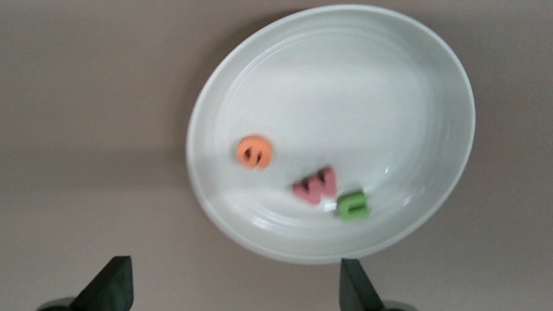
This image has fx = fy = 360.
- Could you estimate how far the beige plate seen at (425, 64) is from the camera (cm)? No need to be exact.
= 23
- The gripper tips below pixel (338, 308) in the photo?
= no
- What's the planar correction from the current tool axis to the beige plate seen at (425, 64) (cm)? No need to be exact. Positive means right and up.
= +12, +10
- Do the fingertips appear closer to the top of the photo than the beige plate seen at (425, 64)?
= no
